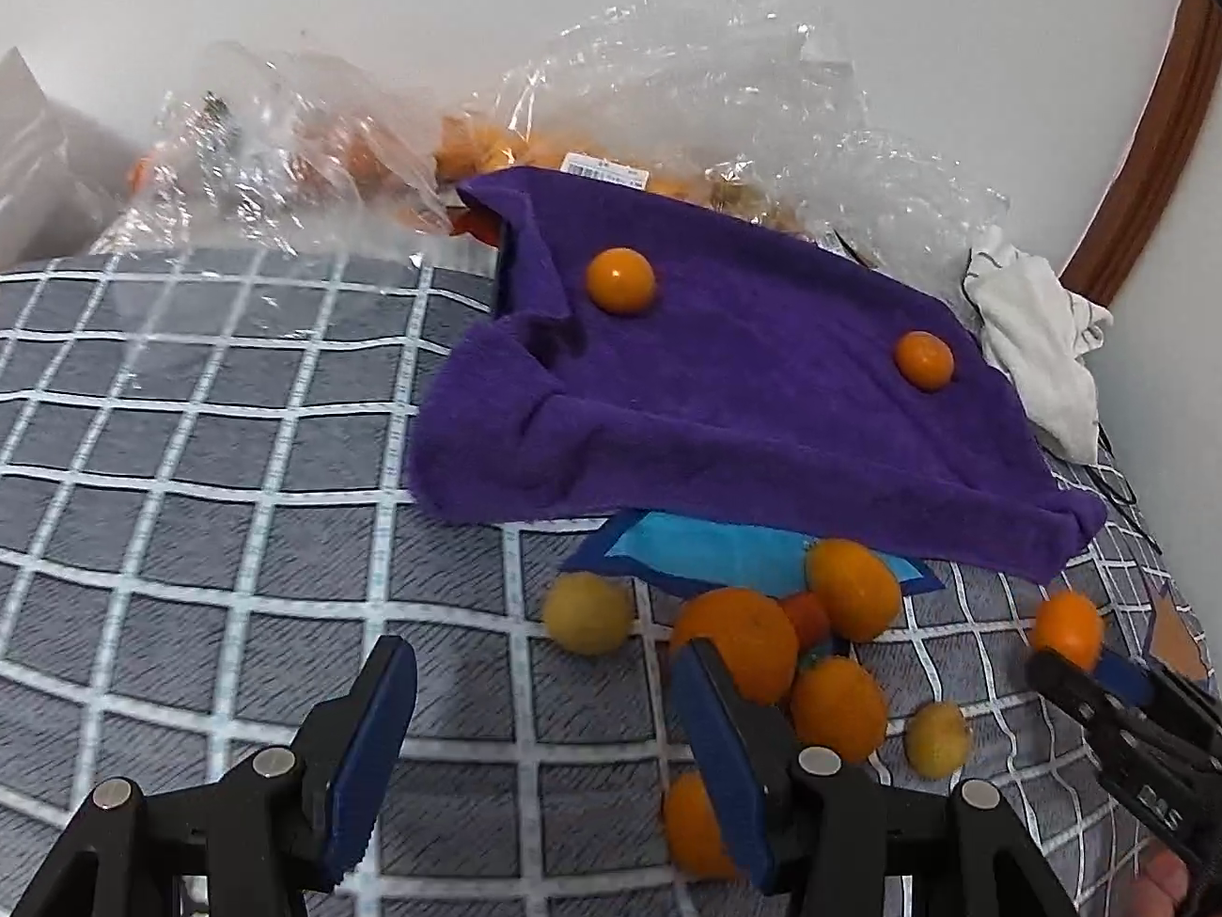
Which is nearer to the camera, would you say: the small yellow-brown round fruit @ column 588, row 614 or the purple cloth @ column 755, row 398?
the small yellow-brown round fruit
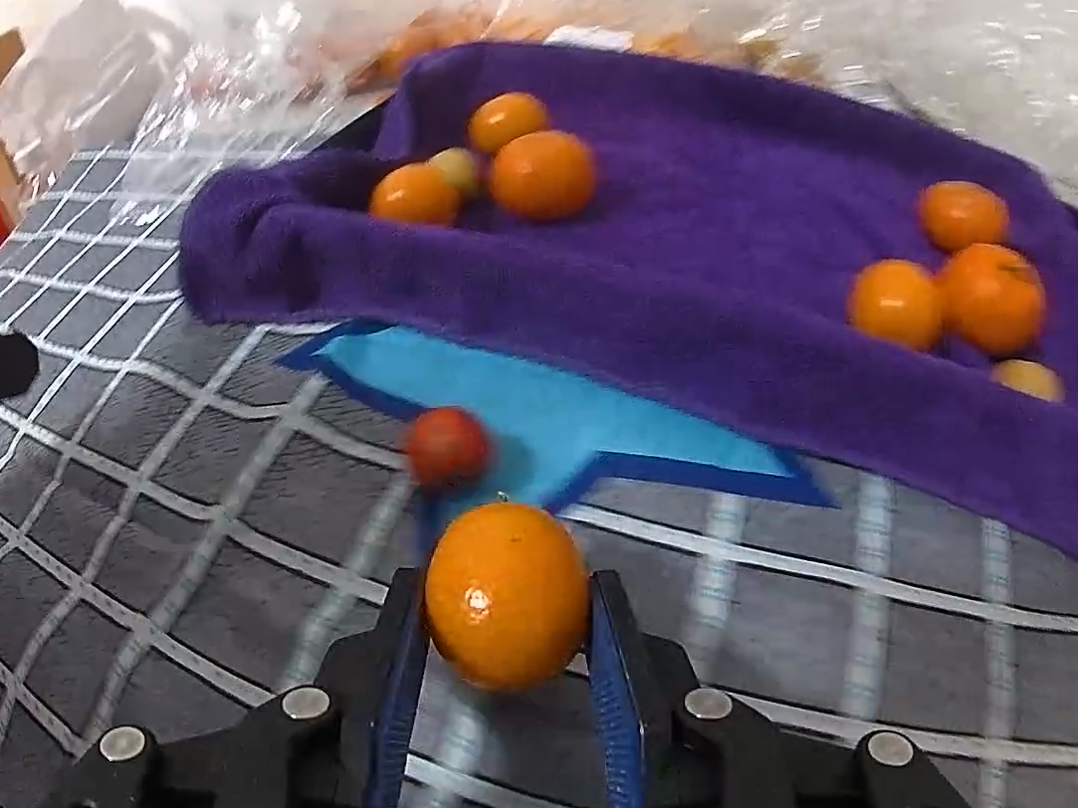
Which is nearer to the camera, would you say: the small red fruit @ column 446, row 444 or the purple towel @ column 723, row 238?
the small red fruit
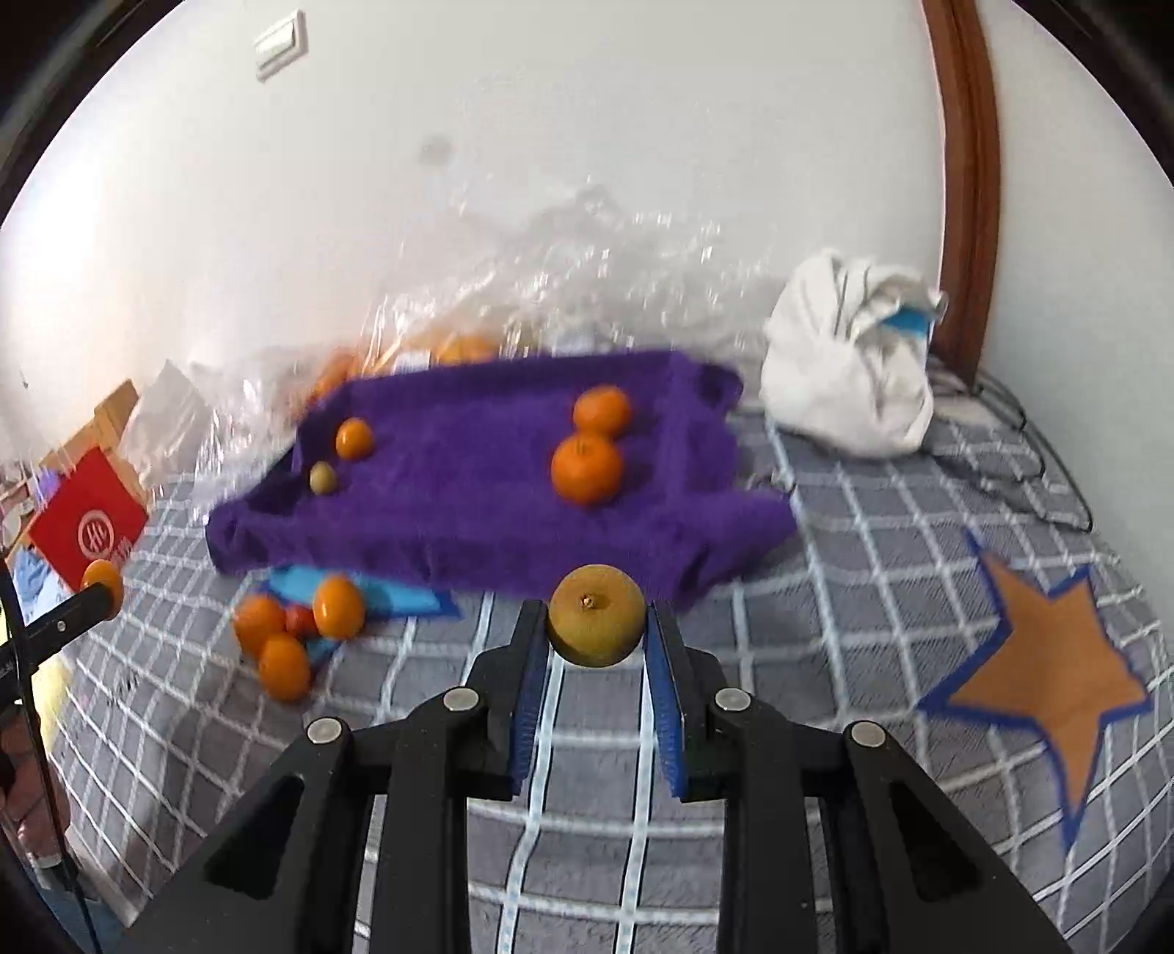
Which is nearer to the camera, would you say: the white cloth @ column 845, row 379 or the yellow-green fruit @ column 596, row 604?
the yellow-green fruit
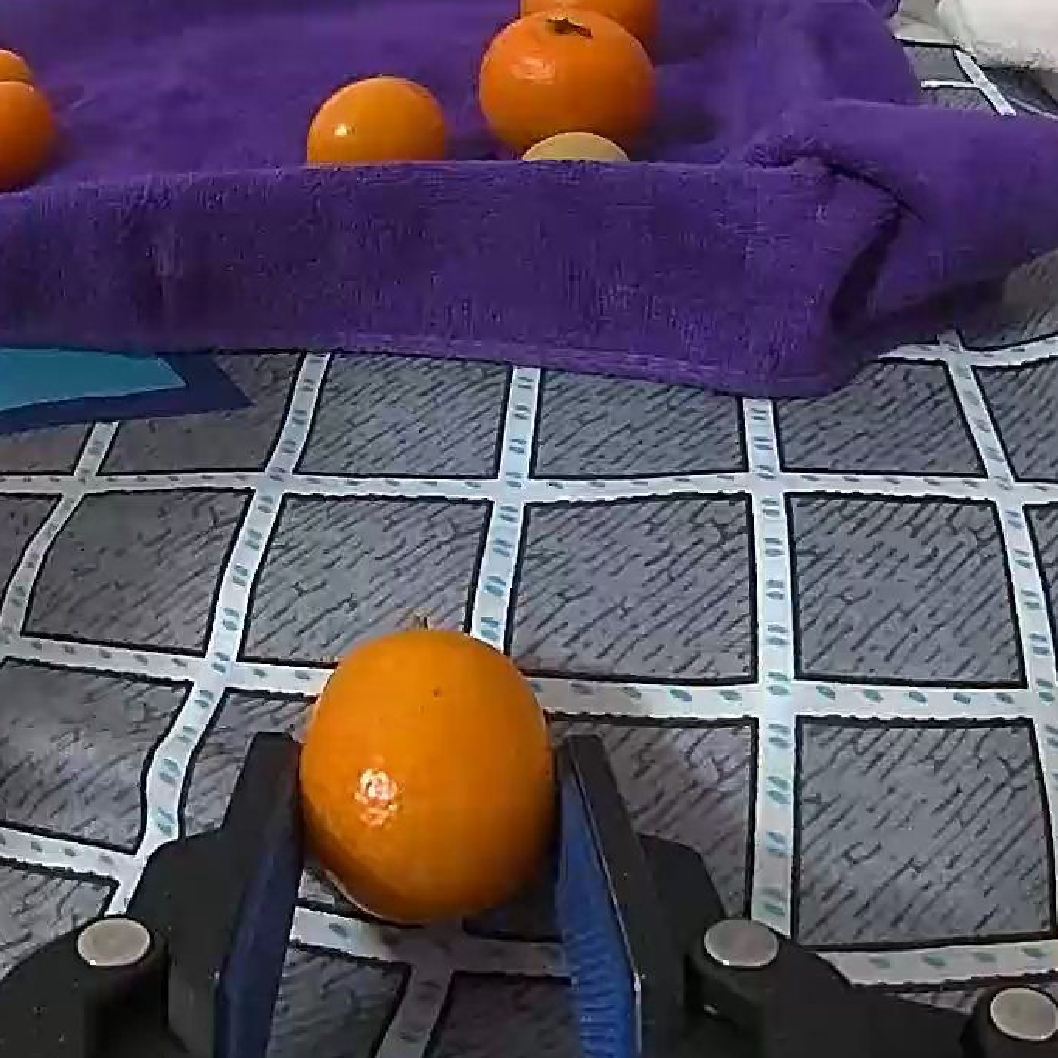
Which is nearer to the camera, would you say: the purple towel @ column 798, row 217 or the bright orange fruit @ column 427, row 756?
the bright orange fruit
